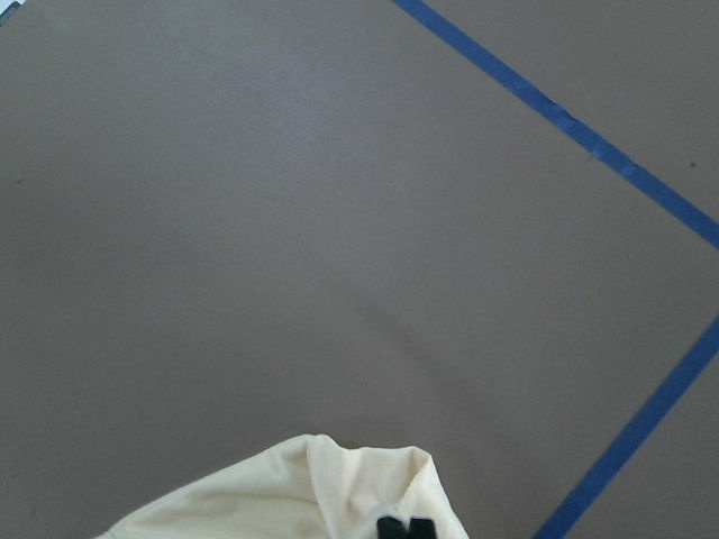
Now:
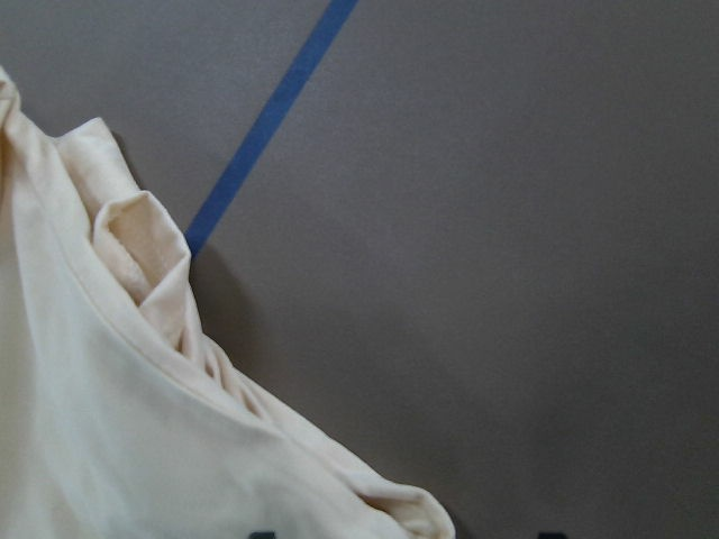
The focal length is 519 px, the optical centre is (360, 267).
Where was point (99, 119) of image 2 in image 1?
[422, 447]
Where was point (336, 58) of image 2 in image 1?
[650, 443]
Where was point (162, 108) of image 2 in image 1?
[476, 441]
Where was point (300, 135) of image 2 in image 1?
[613, 505]
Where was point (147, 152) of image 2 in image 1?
[459, 480]
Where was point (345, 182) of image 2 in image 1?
out of view
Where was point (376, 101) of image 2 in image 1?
[684, 493]
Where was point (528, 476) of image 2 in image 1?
out of view
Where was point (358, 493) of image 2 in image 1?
out of view
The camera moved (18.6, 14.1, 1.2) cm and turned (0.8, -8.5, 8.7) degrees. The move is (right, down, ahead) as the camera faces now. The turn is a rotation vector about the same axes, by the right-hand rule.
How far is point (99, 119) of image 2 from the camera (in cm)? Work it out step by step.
Same point in image 1: (422, 447)
Lens distortion: small
With the camera's turn undone = (422, 447) rotated by (-0.8, 8.5, -8.7) degrees = (531, 443)
Parallax in x = 531 − 99 = 432 px
Pixels from centre = 531 − 360 = 171 px
Depth = (focal length × move right − pixels from centre × move ahead) ÷ parallax = (519 × 18.6 − 171 × 1.2) ÷ 432 = (9653.4 − 205.2) ÷ 432 = 9448.2 ÷ 432 = 21.9 cm
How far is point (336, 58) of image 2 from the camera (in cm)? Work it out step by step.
Same point in image 1: (650, 443)
Lens distortion: small
With the camera's turn undone = (650, 443) rotated by (-0.8, 8.5, -8.7) degrees = (790, 413)
Parallax in x = 790 − 336 = 454 px
Pixels from centre = 790 − 360 = 430 px
Depth = (focal length × move right − pixels from centre × move ahead) ÷ parallax = (519 × 18.6 − 430 × 1.2) ÷ 454 = (9653.4 − 516) ÷ 454 = 9137.4 ÷ 454 = 20.1 cm
